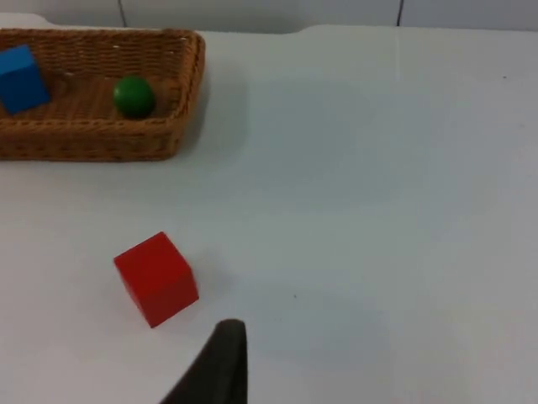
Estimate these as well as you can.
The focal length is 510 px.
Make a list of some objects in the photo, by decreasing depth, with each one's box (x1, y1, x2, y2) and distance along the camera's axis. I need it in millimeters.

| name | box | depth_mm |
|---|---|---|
| brown wicker basket | [0, 29, 205, 162] | 628 |
| blue cube | [0, 45, 50, 114] | 569 |
| green ball | [113, 76, 156, 119] | 557 |
| red cube | [114, 232, 198, 327] | 408 |

